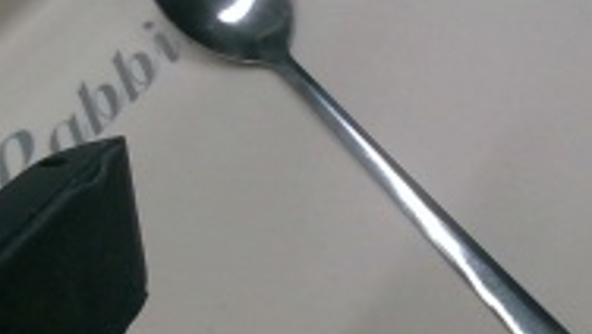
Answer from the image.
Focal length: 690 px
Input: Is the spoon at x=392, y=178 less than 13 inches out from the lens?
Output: yes
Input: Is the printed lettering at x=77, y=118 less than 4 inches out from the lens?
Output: no
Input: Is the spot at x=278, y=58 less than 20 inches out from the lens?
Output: yes
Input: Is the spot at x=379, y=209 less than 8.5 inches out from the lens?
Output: yes
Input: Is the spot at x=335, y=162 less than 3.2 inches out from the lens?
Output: no
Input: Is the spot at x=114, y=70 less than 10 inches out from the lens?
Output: yes
